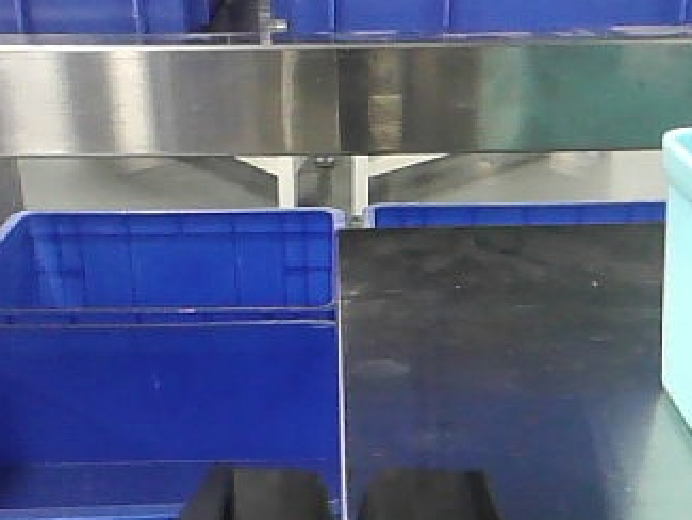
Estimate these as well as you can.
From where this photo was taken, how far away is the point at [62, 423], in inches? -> Close to 39.1in.
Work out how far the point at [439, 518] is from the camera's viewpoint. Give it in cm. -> 10.1cm or so.
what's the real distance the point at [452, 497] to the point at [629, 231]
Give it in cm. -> It's about 50.3cm.
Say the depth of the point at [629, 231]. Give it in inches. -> The depth is 23.0in.
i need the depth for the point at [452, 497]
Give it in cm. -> It's roughly 10.5cm from the lens.
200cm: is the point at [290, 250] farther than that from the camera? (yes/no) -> No.
